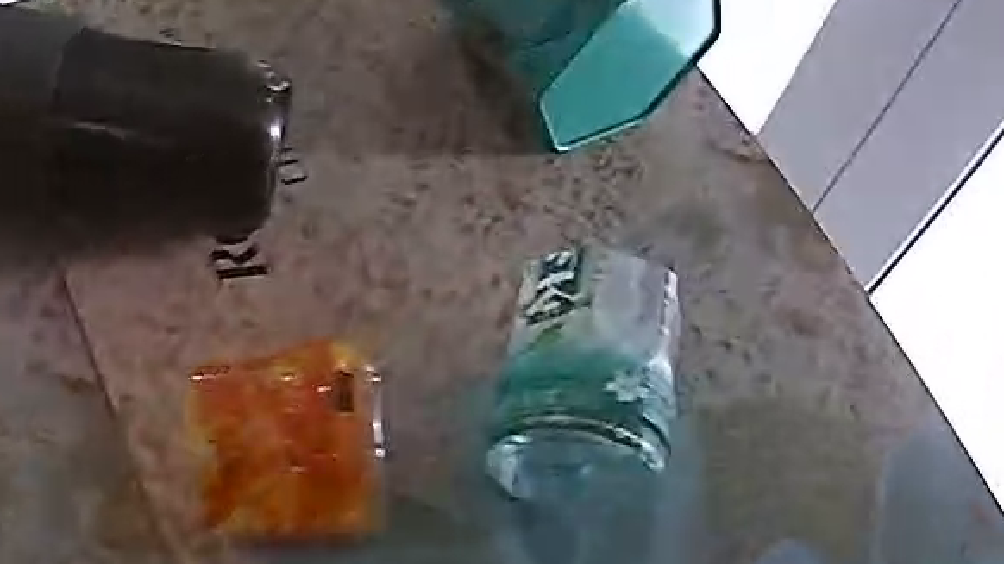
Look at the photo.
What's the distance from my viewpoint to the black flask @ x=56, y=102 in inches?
approx. 14.2 inches
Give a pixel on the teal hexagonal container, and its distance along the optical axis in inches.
x=582, y=7, 15.6 inches
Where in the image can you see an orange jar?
x=288, y=438
